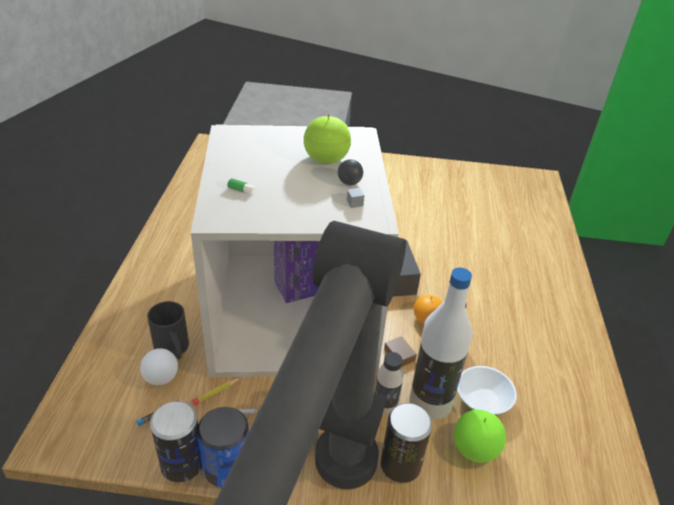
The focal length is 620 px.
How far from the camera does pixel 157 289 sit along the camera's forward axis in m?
1.27

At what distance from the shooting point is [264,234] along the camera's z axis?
90.6 cm

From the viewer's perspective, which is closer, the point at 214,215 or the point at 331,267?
the point at 331,267

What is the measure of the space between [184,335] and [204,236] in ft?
0.98

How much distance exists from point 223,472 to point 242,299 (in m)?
0.40

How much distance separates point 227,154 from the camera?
1068 mm

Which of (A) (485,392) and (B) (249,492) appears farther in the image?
(A) (485,392)

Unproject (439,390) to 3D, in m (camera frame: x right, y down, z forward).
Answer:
(0.167, 0.224, 1.010)

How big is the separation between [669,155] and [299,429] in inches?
93.05

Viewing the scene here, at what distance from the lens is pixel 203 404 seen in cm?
106.1

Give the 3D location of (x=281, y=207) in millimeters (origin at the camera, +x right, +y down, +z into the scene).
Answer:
(-85, -70, 957)

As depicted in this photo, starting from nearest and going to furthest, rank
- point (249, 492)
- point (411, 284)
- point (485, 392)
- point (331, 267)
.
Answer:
point (249, 492)
point (331, 267)
point (485, 392)
point (411, 284)

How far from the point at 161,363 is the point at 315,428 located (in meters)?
0.56

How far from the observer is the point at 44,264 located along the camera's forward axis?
239.7cm

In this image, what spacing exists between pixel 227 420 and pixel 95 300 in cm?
153.4

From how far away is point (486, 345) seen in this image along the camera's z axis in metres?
1.20

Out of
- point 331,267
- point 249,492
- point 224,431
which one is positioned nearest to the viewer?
point 249,492

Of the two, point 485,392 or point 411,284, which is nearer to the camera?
point 485,392

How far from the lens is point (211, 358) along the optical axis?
1072 mm

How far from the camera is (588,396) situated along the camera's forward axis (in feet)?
3.67

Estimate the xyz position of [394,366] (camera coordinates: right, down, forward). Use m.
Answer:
(0.093, 0.183, 0.996)

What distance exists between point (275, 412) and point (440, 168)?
1.24 metres

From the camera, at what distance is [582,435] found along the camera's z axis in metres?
1.05
